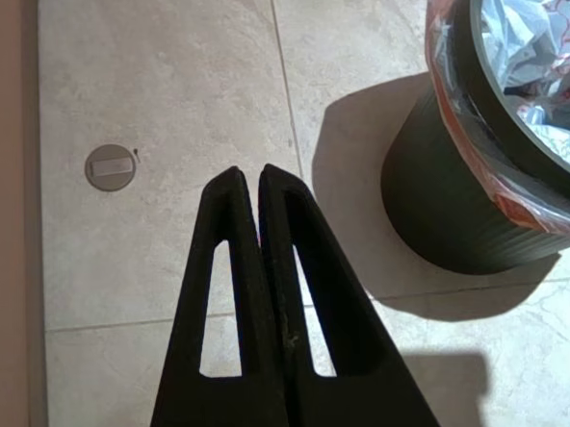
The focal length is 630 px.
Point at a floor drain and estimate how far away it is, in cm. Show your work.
Position in the image: (108, 163)
Edge pixels: (86, 167), (135, 167)
Size in pixels = 135 - 86 = 49 px
True size ≈ 5.7 cm
Distance = focal length * true size / size in pixels = 630 * 5.7 / 49 = 73.3 cm
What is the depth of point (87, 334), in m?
0.66
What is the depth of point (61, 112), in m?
0.75
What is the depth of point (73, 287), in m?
0.67
